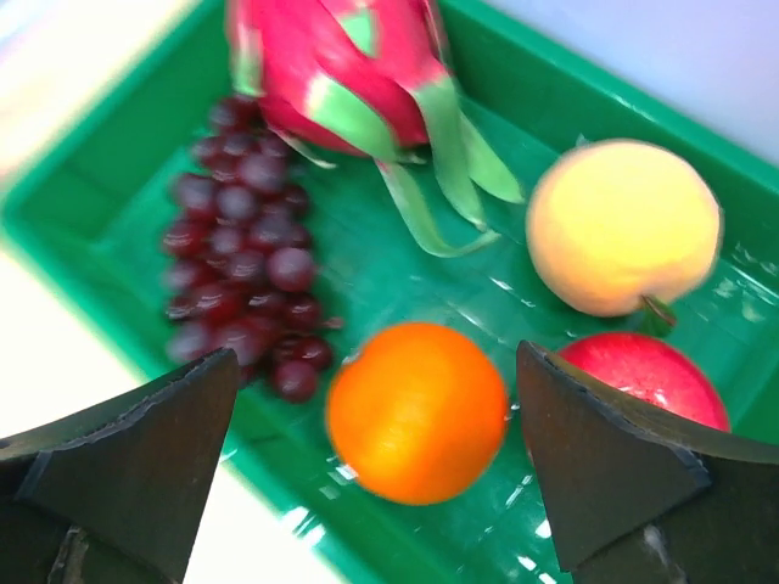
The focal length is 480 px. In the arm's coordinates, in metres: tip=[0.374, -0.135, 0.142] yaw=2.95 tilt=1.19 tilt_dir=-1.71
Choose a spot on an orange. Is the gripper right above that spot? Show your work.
Orange: at (418, 411)
Spot straight below the gripper: (397, 381)
Offset right in the picture ≈ 0.009 m
Offset up in the picture ≈ -0.013 m
Picture right, in the arm's axes = (cos(yaw), sin(yaw)) = (cos(2.95), sin(2.95)) = (-0.982, 0.190)
Picture up, in the arm's axes = (-sin(yaw), cos(yaw)) = (-0.190, -0.982)
Move = offset right × picture right + offset up × picture up = 0.009 × (-0.982, 0.190) + (-0.013) × (-0.190, -0.982) = (-0.006, 0.014) m
Goal = tip + move = (0.374, -0.135) + (-0.006, 0.014) = (0.368, -0.121) m
Distance to move = √((-0.006)² + 0.014²) = 0.015 m
Lined up (within 0.02 m)? 0.015 < 0.02, so yes
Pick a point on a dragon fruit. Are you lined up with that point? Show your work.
Dragon fruit: at (341, 74)
Spot straight below the gripper: (397, 381)
Offset right in the picture ≈ -0.019 m
Offset up in the picture ≈ 0.129 m
Picture right, in the arm's axes = (cos(yaw), sin(yaw)) = (cos(2.95), sin(2.95)) = (-0.982, 0.190)
Picture up, in the arm's axes = (-sin(yaw), cos(yaw)) = (-0.190, -0.982)
Move = offset right × picture right + offset up × picture up = -0.019 × (-0.982, 0.190) + 0.129 × (-0.190, -0.982) = (-0.006, -0.130) m
Goal = tip + move = (0.374, -0.135) + (-0.006, -0.130) = (0.368, -0.265) m
Distance to move = √((-0.006)² + (-0.130)²) = 0.130 m
Lined up (within 0.02 m)? 0.130 ≥ 0.02, so no
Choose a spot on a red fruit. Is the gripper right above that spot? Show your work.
Red fruit: at (645, 380)
Spot straight below the gripper: (397, 381)
Offset right in the picture ≈ 0.094 m
Offset up in the picture ≈ -0.003 m
Picture right, in the arm's axes = (cos(yaw), sin(yaw)) = (cos(2.95), sin(2.95)) = (-0.982, 0.190)
Picture up, in the arm's axes = (-sin(yaw), cos(yaw)) = (-0.190, -0.982)
Move = offset right × picture right + offset up × picture up = 0.094 × (-0.982, 0.190) + (-0.003) × (-0.190, -0.982) = (-0.092, 0.021) m
Goal = tip + move = (0.374, -0.135) + (-0.092, 0.021) = (0.282, -0.114) m
Distance to move = √((-0.092)² + 0.021²) = 0.094 m
Lined up (within 0.02 m)? 0.094 ≥ 0.02, so no
